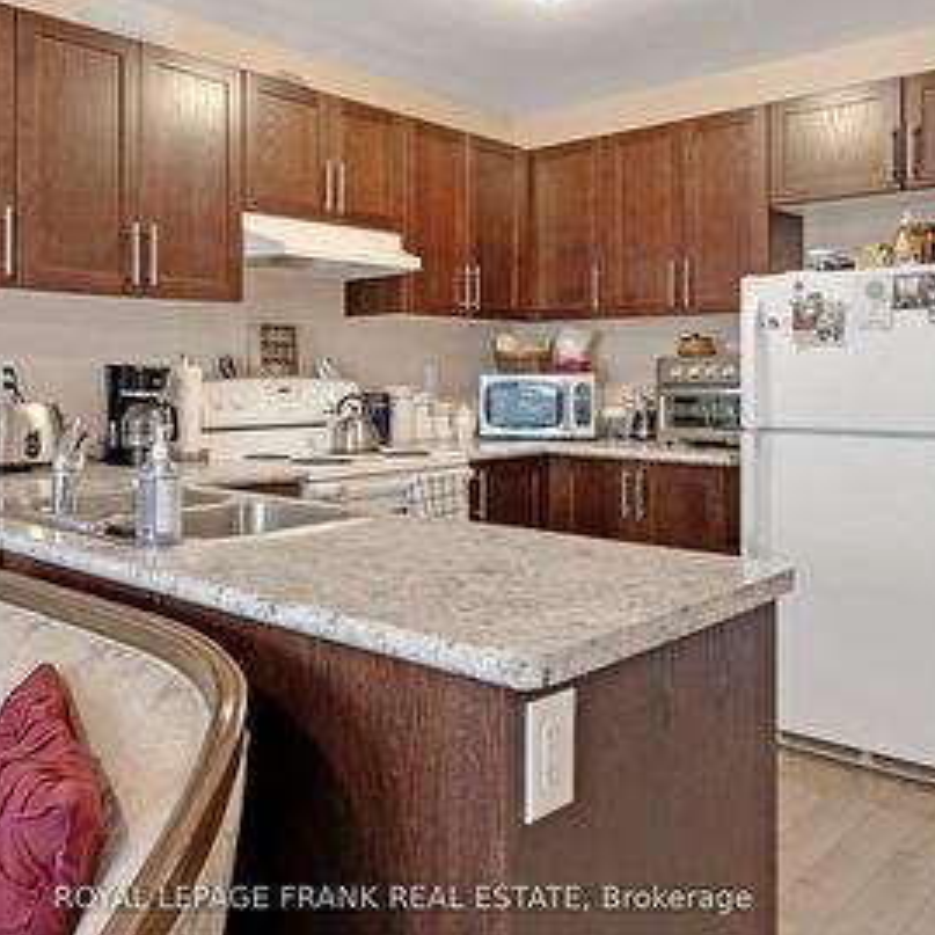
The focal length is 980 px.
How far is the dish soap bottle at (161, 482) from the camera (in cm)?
163.3
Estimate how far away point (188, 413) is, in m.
3.352
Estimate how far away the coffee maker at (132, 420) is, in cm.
326.6
